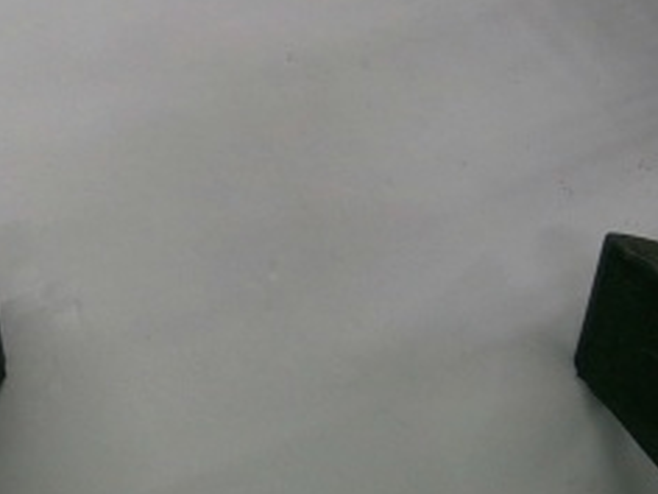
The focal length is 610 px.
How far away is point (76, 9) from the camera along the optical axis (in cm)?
15.1

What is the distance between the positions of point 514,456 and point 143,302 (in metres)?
0.08

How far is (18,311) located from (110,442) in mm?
34

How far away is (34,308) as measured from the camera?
0.391 ft

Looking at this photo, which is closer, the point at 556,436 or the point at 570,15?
the point at 556,436

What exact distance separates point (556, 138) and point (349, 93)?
0.164ft

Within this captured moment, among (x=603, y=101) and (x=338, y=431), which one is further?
(x=603, y=101)

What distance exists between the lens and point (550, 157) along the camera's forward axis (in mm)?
149

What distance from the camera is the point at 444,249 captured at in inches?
5.36

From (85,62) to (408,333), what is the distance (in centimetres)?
10.1

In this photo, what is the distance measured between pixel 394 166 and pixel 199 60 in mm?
55

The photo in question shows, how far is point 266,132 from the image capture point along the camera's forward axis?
14.3cm

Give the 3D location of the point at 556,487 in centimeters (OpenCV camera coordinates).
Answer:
(4.2, 4.5, 11.9)

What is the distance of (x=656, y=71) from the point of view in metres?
0.16

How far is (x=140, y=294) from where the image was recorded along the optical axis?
123mm

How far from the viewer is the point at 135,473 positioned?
11.0 centimetres

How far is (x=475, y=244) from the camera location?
13.8cm

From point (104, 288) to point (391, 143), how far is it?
0.07 m

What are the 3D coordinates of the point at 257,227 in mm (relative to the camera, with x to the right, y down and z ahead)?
(-16, -4, 133)

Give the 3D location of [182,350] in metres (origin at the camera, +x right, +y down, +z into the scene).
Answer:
(-0.030, 0.021, 0.120)
